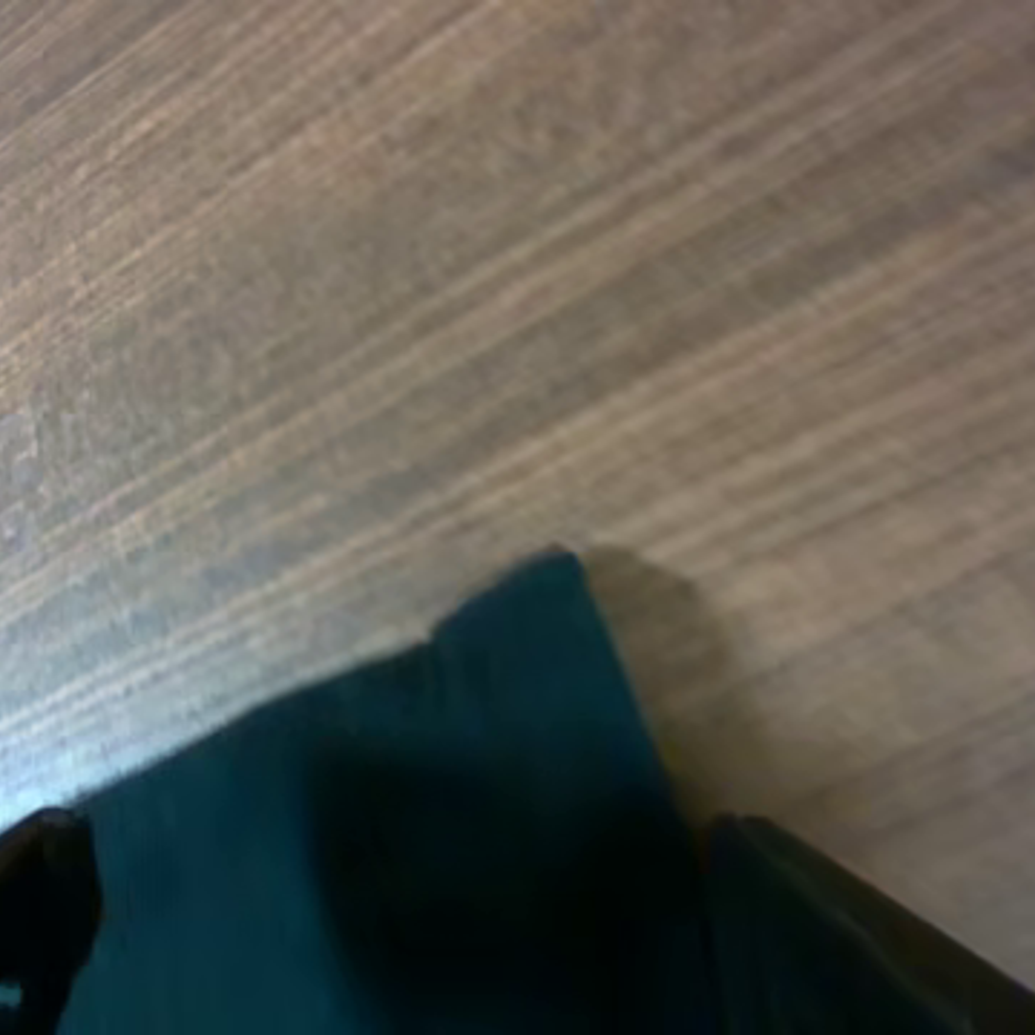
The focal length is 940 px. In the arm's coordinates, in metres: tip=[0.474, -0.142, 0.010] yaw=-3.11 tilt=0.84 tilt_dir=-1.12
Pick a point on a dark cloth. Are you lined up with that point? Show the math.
Dark cloth: at (401, 863)
Going straight down, the gripper lands at: (468, 852)
Offset right in the image: about -0.009 m
Offset up in the image: about -0.001 m
Image right, in the arm's axes = (cos(yaw), sin(yaw)) = (cos(-3.11), sin(-3.11)) = (-1.000, -0.032)
Image up, in the arm's axes = (-sin(yaw), cos(yaw)) = (0.032, -1.000)
Move = offset right * image right + offset up * image up = -0.009 * (-1.000, -0.032) + (-0.001) * (0.032, -1.000) = (0.009, 0.001) m
New position = tip + move = (0.474, -0.142) + (0.009, 0.001) = (0.483, -0.141) m
Distance to move = sqrt(0.009^2 + 0.001^2) = 0.009 m
Lined up (within 0.02 m)? 0.009 < 0.02, so yes
